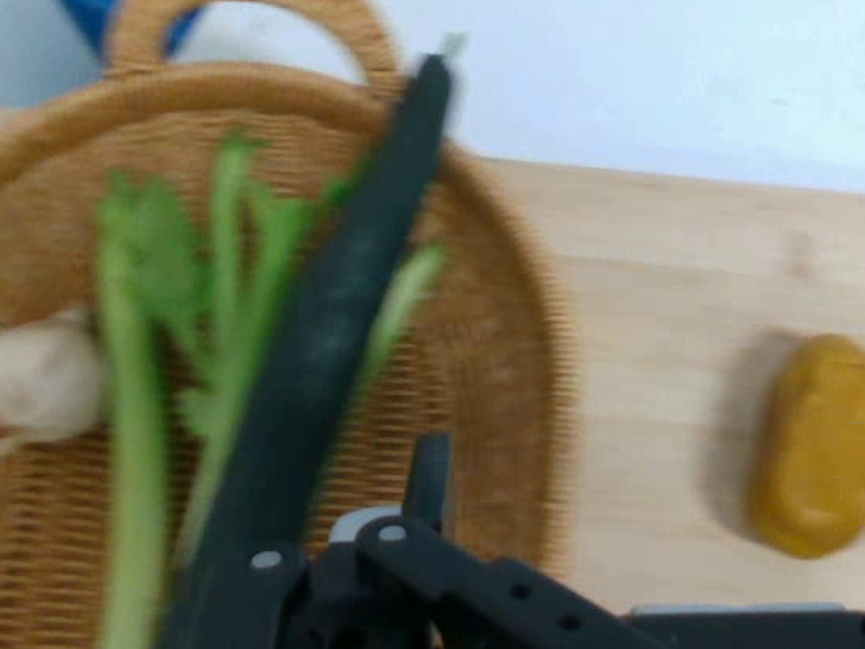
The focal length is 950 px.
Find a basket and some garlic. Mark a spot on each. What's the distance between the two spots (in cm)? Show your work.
Basket: pixel (482, 368), depth ≈ 39.9 cm
Garlic: pixel (51, 357), depth ≈ 35.5 cm
Gap across the image ≈ 15.8 cm
Depth gap = 39.9 − 35.5 = 4.4 cm
Total distance = √(gap across the image² + depth gap²) = √(15.8² + 4.4²) = 16.4 cm
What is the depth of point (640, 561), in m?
0.404
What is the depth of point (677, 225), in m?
0.445
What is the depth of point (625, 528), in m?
0.407
